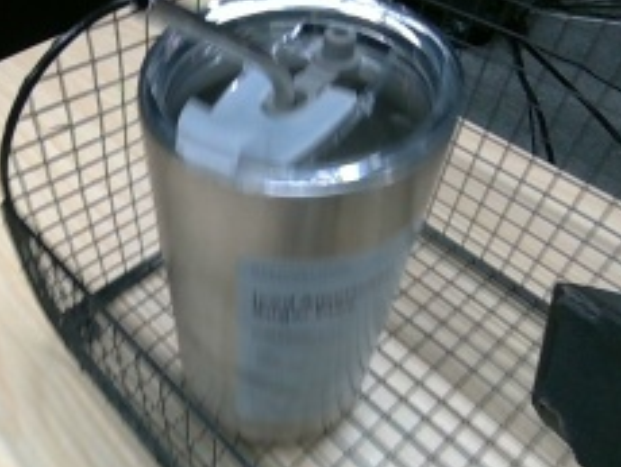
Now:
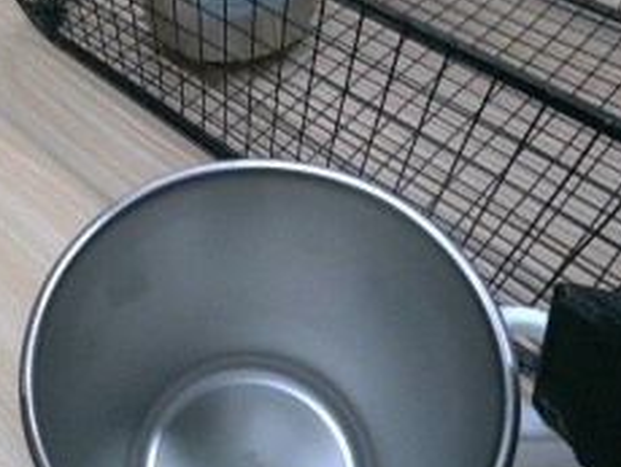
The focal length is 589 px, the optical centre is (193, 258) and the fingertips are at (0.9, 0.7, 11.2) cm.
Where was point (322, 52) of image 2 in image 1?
[373, 434]
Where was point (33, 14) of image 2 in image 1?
[64, 328]
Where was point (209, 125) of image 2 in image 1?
out of view
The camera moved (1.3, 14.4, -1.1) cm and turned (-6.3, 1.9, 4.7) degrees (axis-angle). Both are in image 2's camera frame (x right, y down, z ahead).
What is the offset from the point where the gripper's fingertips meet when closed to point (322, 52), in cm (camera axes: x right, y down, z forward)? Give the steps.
Same point in image 1: (373, 434)
Lens distortion: small
Without the rotation = (373, 434) rotated by (6.3, -1.9, -4.7) degrees = (358, 350)
Disparity in y = 350 − 52 = 298 px
Pixels from centre = 350 − 258 = 92 px
Depth = (focal length × move down − pixels from centre × move ahead) / disparity = (589 × 14.4 − 92 × (-1.1)) / 298 = (8481.6 − (-101.2)) / 298 = 8582.8 / 298 = 28.8 cm
Right of the camera = (x − centre x) × depth / focal length = (322 − 193) × 28.8 / 589 = 6.3 cm
Down from the camera = (y − centre y) × depth / focal length = (52 − 258) × 28.8 / 589 = -10.1 cm
From the fingertips = (right, down, depth) − fingertips = (6.3, -10.1, 28.8) − (0.9, 0.7, 11.2) = (5.4, -10.8, 17.6) cm
Is that point where the fingertips would close? no
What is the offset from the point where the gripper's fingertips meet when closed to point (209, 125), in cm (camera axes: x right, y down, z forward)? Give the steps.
Same point in image 1: out of view, so can't triangulate
Depth by eye ≈ 27.2 cm
Right of the camera = (x − centre x) × depth / focal length = (209 − 193) × 27.2 / 589 = 0.7 cm
Down from the camera = (y − centre y) × depth / focal length = (125 − 258) × 27.2 / 589 = -6.1 cm
From the fingertips = (right, down, depth) − fingertips = (0.7, -6.1, 27.2) − (0.9, 0.7, 11.2) = (-0.2, -6.8, 16.0) cm
Is that point where the fingertips would close? no
